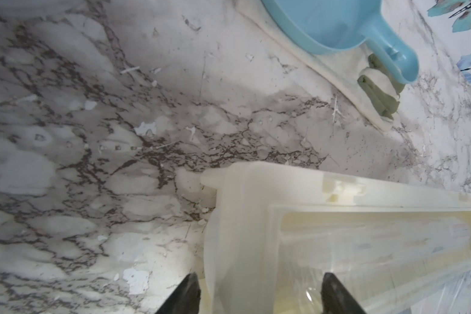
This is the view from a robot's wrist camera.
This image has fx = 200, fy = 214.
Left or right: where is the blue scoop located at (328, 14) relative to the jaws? Right
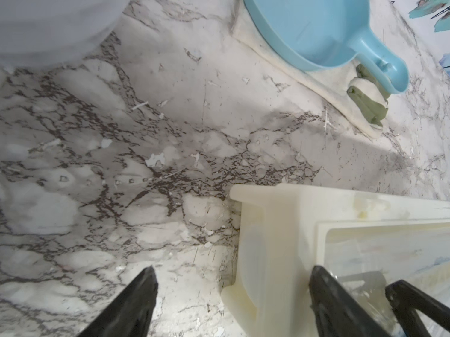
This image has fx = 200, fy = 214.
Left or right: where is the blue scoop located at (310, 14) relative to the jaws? Right
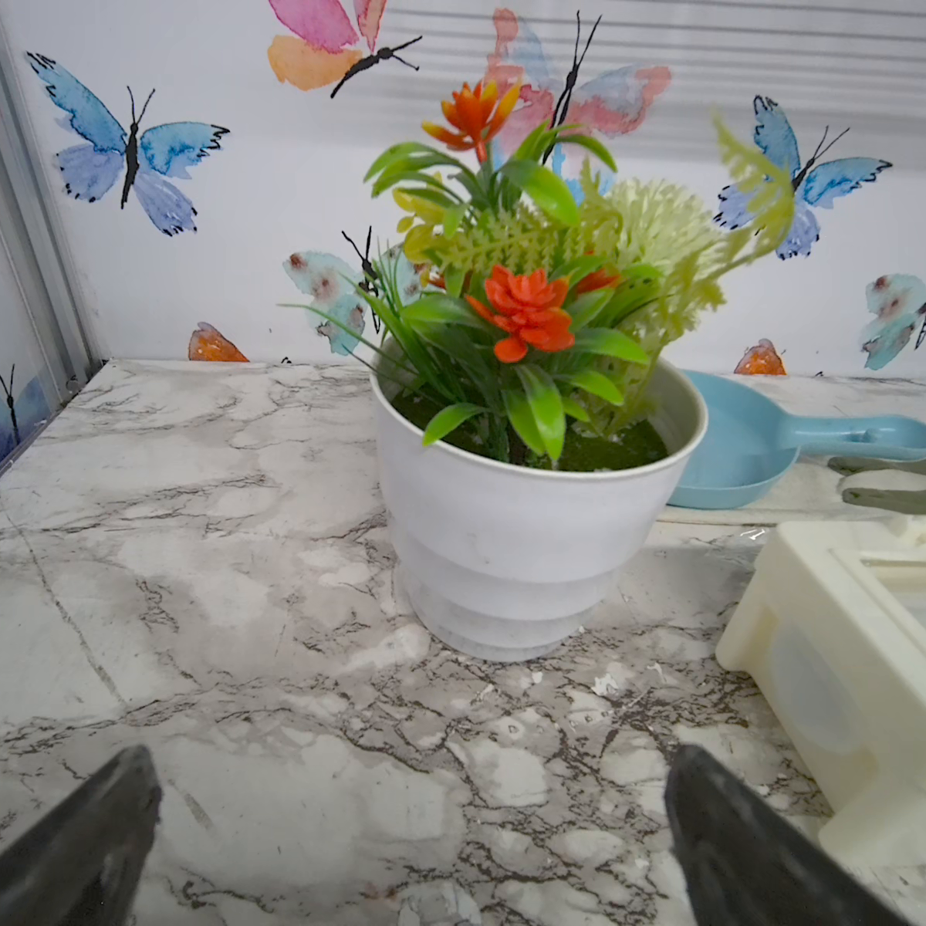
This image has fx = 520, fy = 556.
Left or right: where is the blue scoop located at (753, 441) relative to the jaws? Right
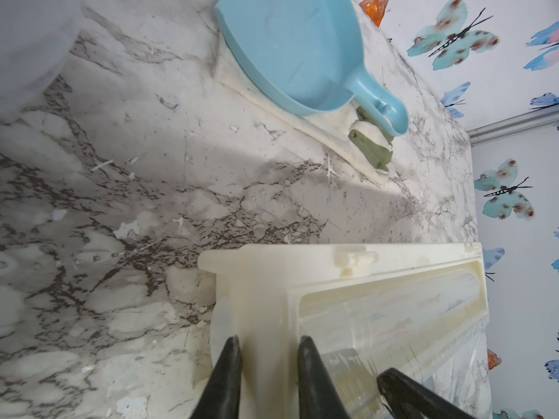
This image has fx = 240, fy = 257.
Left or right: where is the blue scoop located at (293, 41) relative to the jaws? Right
